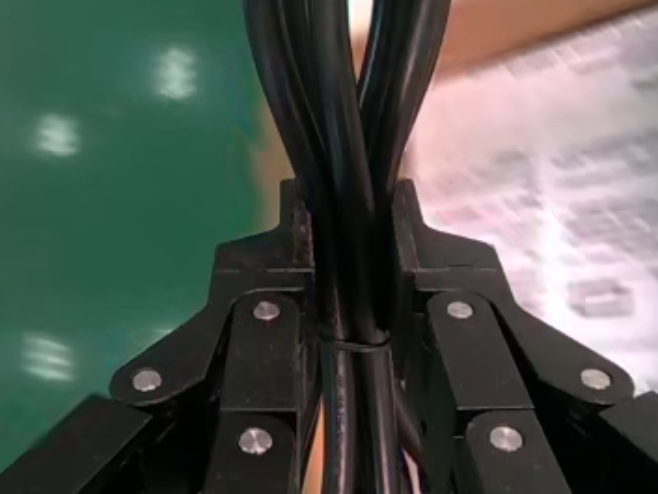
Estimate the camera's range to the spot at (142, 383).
About 0.11 m
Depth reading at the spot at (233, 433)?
About 0.10 m
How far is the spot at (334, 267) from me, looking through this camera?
About 0.15 m
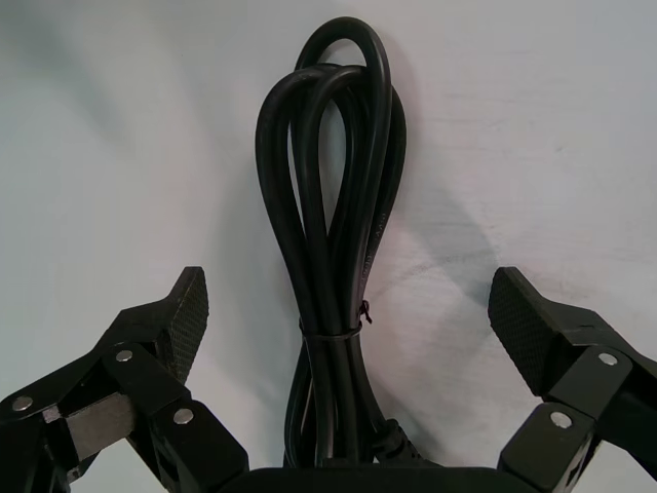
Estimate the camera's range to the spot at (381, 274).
About 0.17 m
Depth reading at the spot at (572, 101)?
About 0.13 m
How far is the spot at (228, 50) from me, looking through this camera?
About 0.16 m
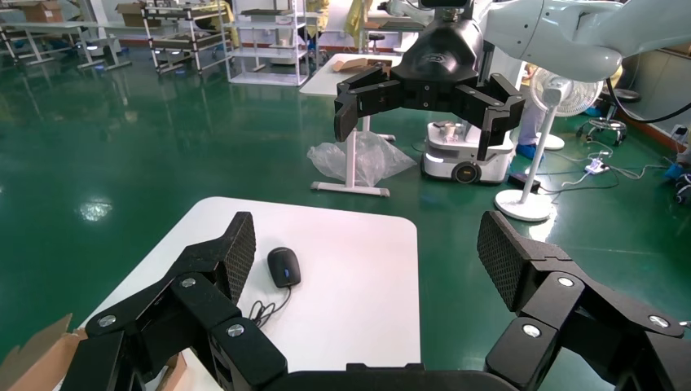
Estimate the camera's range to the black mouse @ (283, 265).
About 0.63 m
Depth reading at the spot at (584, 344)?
About 0.10 m
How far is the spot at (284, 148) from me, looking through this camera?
About 2.32 m
